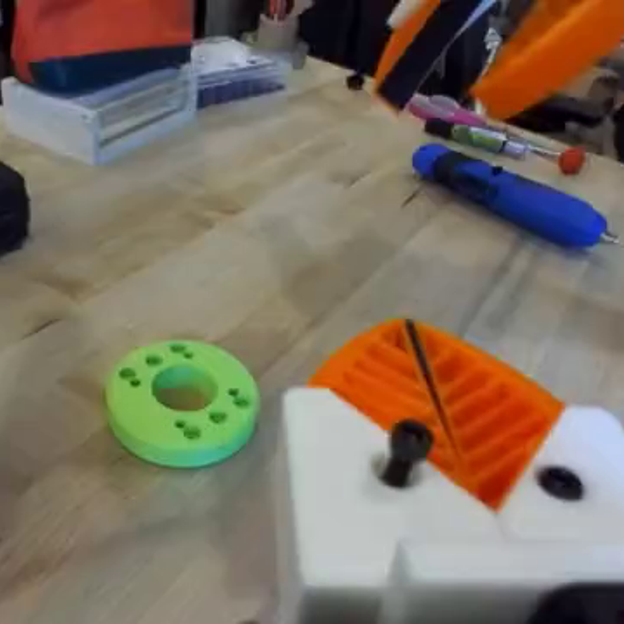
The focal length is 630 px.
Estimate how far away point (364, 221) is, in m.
0.60
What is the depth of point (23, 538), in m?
0.30
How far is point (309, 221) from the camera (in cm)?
58.5
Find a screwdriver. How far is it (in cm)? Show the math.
Location: (527, 201)
Opposite edges: (506, 219), (526, 178)
Span in the image = √((526 - 506)² + (219 - 178)²) = 46 px
Real span ≈ 4.3 cm
Depth = focal length × real span / span in the image = 630 × 4.3 / 46 = 58.9 cm
